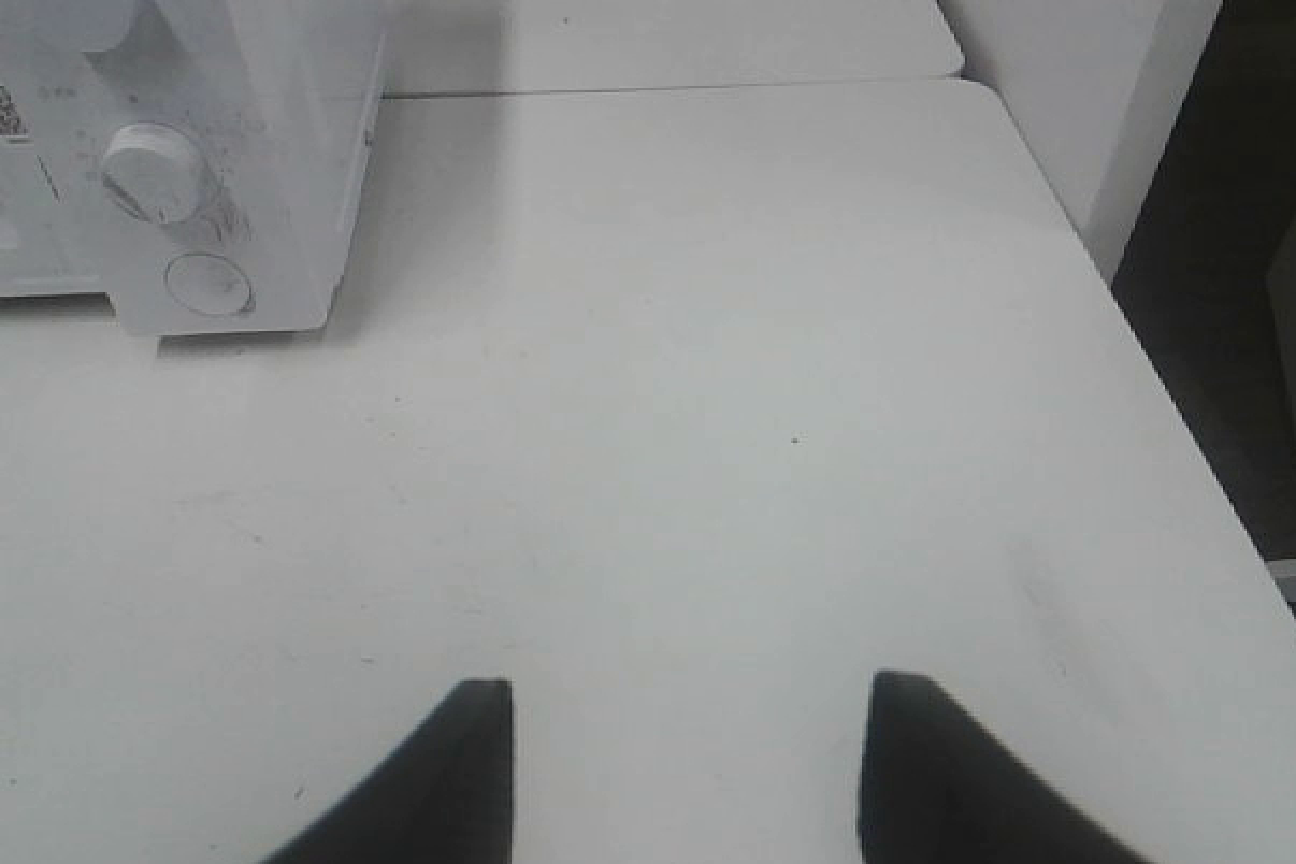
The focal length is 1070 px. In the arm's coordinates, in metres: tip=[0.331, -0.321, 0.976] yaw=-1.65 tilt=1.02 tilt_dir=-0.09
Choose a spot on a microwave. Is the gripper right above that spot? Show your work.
Microwave: pixel (196, 151)
Spot straight below the gripper: below the picture
Gap right in the picture ≈ -0.189 m
Gap up in the picture ≈ 0.323 m
Picture right, in the arm's axes = (cos(yaw), sin(yaw)) = (cos(-1.65), sin(-1.65)) = (-0.079, -0.997)
Picture up, in the arm's axes = (-sin(yaw), cos(yaw)) = (0.997, -0.079)
Move = gap right * picture right + gap up * picture up = -0.189 * (-0.079, -0.997) + 0.323 * (0.997, -0.079) = (0.337, 0.163) m
New position = tip + move = (0.331, -0.321) + (0.337, 0.163) = (0.668, -0.158) m
Distance to move = sqrt(0.337^2 + 0.163^2) = 0.374 m
Lined up (within 0.02 m)? 0.374 >= 0.02, so no
